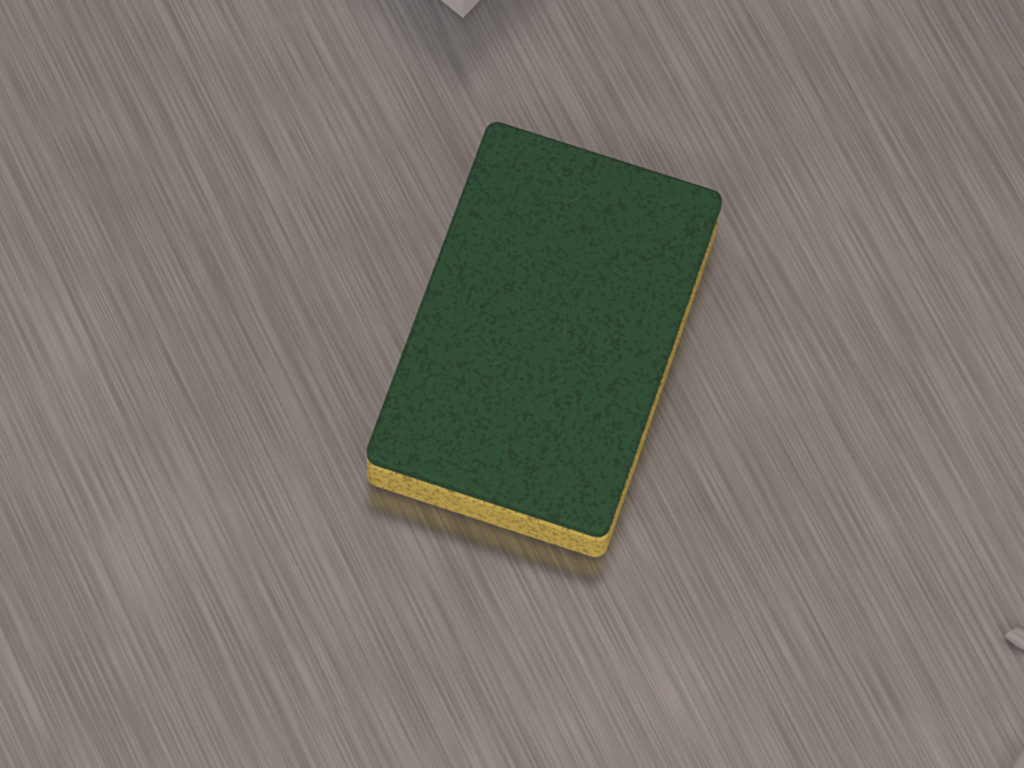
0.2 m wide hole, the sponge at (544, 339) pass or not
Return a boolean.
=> true
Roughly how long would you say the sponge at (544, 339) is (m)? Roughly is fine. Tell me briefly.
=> The longest side of the sponge at (544, 339) is approximately 0.1 m.
